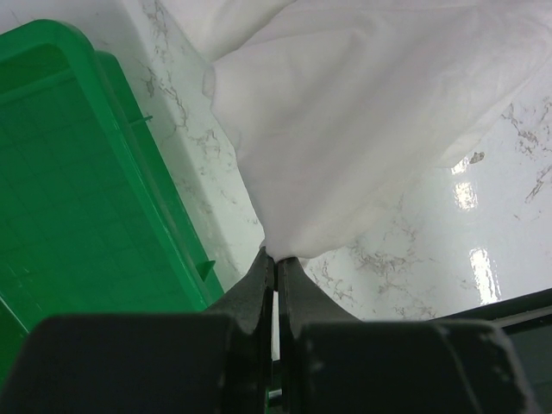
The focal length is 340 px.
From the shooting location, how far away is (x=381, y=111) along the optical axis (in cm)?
18.8

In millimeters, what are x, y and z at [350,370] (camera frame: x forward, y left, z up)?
(30, -6, -15)

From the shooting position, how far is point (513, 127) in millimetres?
235

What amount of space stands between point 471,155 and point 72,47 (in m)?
0.262

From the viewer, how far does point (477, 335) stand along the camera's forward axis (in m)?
0.032

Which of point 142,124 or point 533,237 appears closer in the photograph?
point 142,124

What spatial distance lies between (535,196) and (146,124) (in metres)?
0.297

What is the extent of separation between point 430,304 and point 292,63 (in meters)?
0.238

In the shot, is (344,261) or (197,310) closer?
(197,310)

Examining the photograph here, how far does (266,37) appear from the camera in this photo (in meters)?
0.209

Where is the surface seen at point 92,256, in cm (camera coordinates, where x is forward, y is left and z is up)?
(30.1, 16.9, -4.3)

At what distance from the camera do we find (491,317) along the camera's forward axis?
304mm

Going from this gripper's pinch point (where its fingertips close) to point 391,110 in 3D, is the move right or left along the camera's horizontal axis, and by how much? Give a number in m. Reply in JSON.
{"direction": "right", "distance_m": 0.063}

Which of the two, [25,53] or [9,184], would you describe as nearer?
[25,53]

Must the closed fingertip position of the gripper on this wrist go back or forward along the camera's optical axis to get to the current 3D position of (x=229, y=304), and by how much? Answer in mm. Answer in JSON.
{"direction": "back", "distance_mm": 67}

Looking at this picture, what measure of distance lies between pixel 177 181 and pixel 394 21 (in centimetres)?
18.8

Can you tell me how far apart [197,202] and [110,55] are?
4.70 inches

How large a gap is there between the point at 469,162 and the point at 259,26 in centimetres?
17.7

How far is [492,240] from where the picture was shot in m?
0.272

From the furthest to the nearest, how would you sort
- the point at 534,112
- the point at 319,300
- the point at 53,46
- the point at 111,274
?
1. the point at 111,274
2. the point at 534,112
3. the point at 53,46
4. the point at 319,300

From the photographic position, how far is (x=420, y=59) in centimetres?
19.8

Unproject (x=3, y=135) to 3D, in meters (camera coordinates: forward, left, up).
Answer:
(0.260, 0.217, 0.056)

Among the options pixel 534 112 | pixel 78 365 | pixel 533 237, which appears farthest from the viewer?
pixel 533 237

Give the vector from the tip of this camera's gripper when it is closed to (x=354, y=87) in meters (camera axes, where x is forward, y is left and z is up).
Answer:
(0.042, -0.044, 0.087)

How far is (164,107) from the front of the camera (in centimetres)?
24.5

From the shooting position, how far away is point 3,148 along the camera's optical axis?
26.5cm

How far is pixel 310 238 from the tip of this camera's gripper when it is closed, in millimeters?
15
